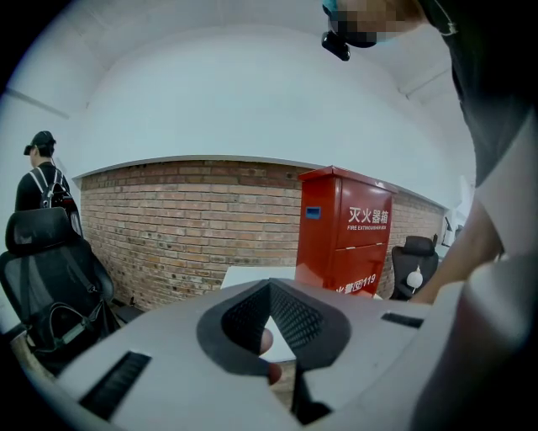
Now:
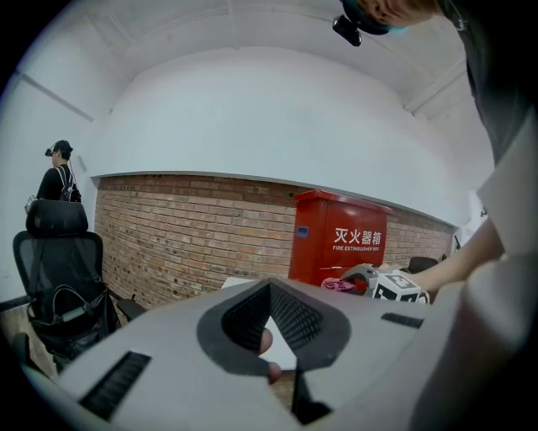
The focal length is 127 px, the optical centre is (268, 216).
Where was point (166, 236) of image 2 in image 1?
[157, 231]
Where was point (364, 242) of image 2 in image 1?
[374, 220]
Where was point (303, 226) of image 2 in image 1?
[314, 207]
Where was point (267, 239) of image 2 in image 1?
[267, 224]
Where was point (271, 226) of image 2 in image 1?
[271, 209]
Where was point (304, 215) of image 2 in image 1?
[314, 194]
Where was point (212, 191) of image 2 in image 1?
[203, 176]
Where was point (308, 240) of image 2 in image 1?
[320, 221]
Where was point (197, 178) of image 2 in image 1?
[185, 163]
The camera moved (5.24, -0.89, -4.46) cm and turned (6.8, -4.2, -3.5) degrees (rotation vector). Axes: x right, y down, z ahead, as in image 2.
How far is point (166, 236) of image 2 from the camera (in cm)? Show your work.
Same point in image 1: (157, 231)
Lens distortion: too large to triangulate
Depth ≈ 83.4 cm
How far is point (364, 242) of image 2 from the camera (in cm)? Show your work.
Same point in image 1: (374, 220)
Lens distortion: too large to triangulate
Depth ≈ 36.2 cm
